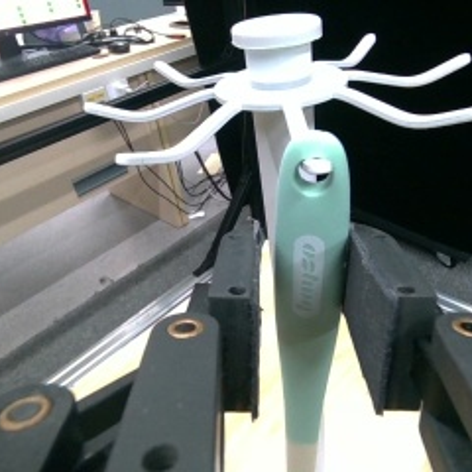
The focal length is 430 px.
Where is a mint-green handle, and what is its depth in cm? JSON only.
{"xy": [313, 203], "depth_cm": 8.9}
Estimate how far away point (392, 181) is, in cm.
144.7
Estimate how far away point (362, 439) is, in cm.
45.6
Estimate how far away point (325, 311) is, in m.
0.112
